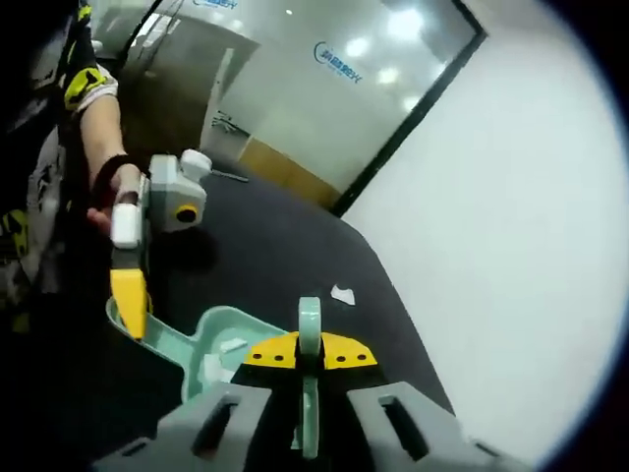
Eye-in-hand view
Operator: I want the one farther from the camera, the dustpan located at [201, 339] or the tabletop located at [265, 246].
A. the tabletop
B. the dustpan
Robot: A
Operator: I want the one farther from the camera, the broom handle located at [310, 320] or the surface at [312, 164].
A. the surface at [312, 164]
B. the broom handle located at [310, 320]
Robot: A
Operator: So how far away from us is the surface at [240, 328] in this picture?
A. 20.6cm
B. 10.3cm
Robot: A
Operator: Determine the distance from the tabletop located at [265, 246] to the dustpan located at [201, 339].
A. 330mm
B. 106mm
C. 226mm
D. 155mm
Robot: C
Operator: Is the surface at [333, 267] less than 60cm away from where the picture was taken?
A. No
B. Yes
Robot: B
